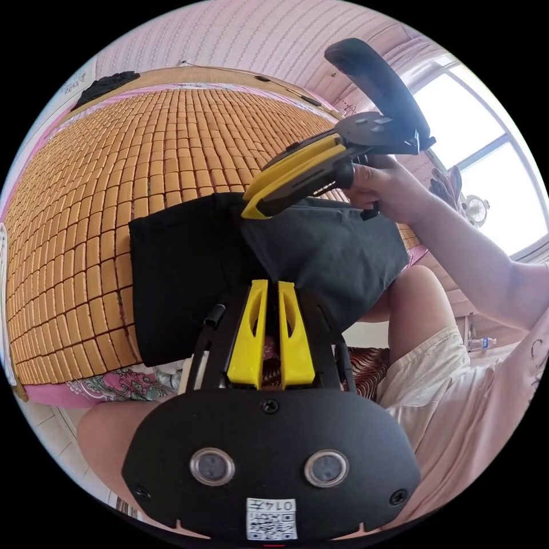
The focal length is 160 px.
Need depth of the spot at pixel (219, 162) from the camera. 0.228 metres
Distance, the spot at pixel (411, 359) to the spot at pixel (206, 167)? 0.533 metres
Need depth of the spot at pixel (152, 394) from the camera. 0.131 metres
